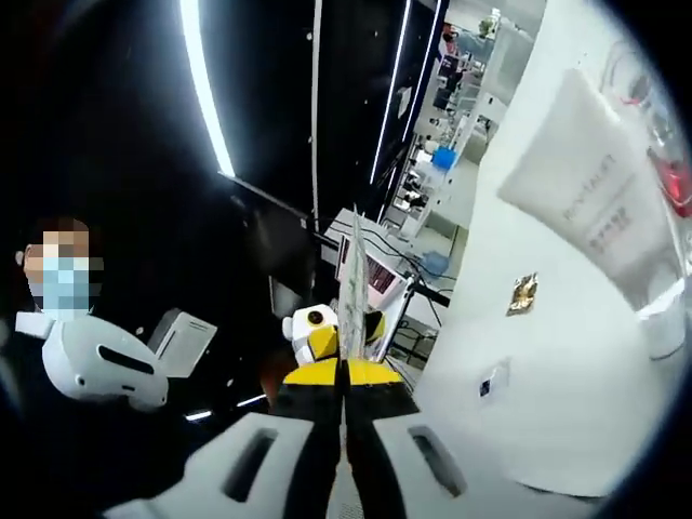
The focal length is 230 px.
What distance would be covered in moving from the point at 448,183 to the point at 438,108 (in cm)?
339.6

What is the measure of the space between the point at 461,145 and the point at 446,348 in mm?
2536

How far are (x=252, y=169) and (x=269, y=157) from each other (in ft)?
0.889

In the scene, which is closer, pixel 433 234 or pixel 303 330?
pixel 303 330

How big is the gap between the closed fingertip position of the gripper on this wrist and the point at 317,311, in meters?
0.205

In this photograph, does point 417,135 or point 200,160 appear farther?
point 417,135

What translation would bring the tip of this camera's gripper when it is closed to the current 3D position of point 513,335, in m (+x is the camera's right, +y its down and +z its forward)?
(0.227, 0.053, 0.115)

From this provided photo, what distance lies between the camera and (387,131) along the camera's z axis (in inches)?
183.47

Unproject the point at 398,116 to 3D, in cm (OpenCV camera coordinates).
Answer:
(132.5, -347.1, 465.6)

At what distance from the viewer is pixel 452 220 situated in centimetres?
287.5

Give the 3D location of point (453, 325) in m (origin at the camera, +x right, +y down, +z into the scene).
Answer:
(0.258, 0.159, 0.477)

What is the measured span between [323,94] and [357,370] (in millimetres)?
3330

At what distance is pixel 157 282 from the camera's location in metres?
1.716

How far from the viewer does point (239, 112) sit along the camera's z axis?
1.729 meters

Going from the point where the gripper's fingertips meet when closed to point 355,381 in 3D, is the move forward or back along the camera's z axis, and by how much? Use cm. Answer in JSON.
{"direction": "back", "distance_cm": 4.5}

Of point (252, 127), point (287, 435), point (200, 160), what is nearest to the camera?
point (287, 435)

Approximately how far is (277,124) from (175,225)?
1.568 m

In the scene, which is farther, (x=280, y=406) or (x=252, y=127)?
(x=252, y=127)

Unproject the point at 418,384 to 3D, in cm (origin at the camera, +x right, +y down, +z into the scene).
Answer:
(18.2, 30.5, 47.2)

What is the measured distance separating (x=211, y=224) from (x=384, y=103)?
401.7 centimetres

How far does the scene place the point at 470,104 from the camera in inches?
91.72

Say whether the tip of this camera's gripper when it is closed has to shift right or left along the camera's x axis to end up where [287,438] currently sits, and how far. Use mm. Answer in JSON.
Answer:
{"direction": "left", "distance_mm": 28}

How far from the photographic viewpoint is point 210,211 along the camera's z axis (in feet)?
6.663

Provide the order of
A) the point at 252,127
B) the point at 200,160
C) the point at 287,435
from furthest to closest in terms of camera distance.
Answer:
1. the point at 252,127
2. the point at 200,160
3. the point at 287,435

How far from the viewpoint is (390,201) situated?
18.680 feet

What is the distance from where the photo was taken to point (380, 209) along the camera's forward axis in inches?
229.76

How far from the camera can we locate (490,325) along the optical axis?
1.052 ft
